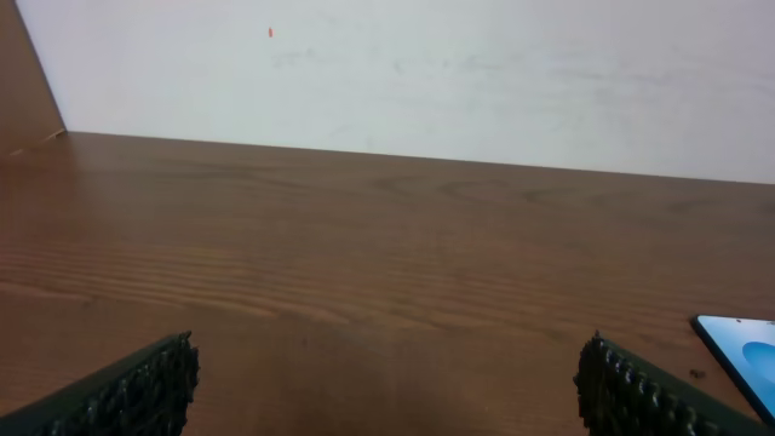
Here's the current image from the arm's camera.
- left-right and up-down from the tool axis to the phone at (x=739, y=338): 0.285 m right, 0.156 m down
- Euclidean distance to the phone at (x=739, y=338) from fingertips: 0.368 m
